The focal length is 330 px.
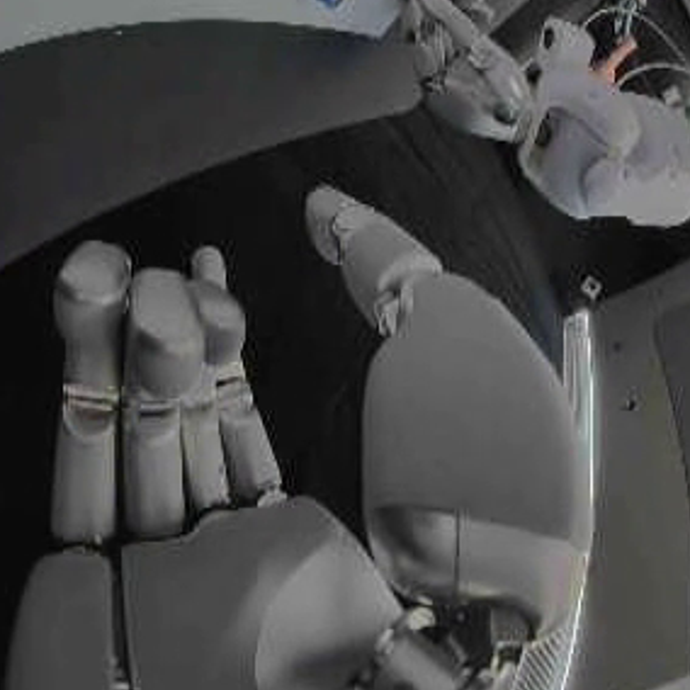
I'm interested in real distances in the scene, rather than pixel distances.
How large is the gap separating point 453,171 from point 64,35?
1954mm

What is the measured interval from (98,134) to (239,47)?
11.3 cm

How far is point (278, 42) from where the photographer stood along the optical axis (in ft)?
0.698

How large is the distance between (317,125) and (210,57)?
0.281 metres

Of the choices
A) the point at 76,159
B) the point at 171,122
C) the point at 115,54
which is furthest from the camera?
the point at 171,122

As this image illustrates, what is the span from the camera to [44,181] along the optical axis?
145 mm

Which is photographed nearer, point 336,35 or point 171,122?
point 171,122

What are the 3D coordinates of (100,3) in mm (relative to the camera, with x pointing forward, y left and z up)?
(85, 104, 123)

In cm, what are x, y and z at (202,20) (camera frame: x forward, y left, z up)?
(14.2, 7.9, 15.5)

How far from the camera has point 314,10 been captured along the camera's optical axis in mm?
200

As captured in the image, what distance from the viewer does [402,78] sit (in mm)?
489

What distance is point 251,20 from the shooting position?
17.0 centimetres

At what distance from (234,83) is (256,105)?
5.8 cm

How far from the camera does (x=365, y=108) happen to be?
51.1 cm

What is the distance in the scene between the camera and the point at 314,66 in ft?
0.941

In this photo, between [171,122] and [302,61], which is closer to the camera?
[171,122]

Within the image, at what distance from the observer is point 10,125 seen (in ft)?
0.306

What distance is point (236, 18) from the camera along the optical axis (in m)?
0.159

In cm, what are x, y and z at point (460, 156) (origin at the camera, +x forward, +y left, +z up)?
(184.2, -74.0, 90.5)

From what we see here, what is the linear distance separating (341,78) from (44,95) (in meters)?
0.335

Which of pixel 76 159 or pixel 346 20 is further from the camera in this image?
pixel 346 20

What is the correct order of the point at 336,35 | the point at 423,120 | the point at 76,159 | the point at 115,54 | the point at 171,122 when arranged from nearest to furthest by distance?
the point at 115,54 → the point at 76,159 → the point at 171,122 → the point at 336,35 → the point at 423,120

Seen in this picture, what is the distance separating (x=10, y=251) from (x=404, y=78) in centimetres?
59.3
